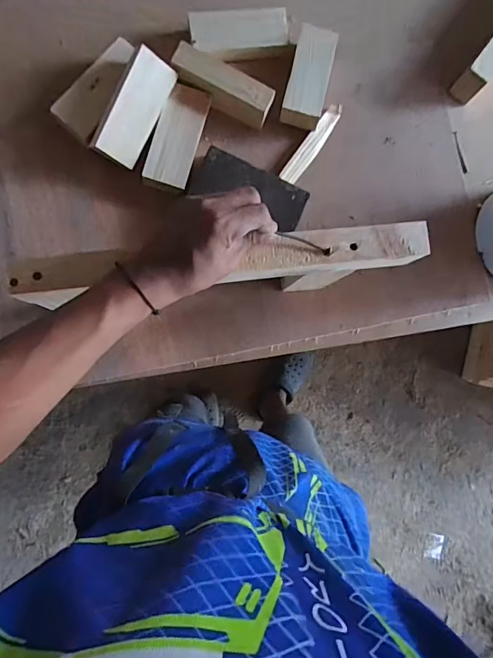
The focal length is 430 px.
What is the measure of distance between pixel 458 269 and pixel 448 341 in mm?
904

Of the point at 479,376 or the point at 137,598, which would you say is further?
the point at 479,376

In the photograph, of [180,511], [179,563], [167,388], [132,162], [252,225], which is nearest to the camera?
[179,563]

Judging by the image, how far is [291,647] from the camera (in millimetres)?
211

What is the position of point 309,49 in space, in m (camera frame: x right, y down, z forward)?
(0.094, -0.417, 0.647)

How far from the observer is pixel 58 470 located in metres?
1.390

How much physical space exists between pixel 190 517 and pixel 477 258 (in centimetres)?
60.0

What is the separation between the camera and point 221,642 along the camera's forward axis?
0.646 ft

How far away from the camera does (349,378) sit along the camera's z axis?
58.37 inches

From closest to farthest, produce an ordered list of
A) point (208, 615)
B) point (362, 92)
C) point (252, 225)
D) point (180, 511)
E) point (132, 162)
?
point (208, 615)
point (180, 511)
point (252, 225)
point (132, 162)
point (362, 92)

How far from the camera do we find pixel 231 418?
2.258 feet

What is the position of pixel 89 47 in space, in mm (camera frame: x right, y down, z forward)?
(-228, -409, 631)

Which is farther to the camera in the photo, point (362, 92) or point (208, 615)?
point (362, 92)

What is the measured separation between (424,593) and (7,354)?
1.608 metres

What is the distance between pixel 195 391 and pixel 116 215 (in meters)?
0.825

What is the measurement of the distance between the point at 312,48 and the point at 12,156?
467 mm

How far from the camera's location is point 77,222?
63.5 centimetres

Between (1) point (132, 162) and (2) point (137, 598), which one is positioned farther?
(1) point (132, 162)

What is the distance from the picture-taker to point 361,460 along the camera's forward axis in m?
1.476

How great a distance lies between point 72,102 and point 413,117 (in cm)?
51.7

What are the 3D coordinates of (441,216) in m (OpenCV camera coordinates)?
(0.301, -0.174, 0.670)

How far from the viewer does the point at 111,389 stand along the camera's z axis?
139.4cm

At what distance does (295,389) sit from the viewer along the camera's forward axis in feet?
4.568
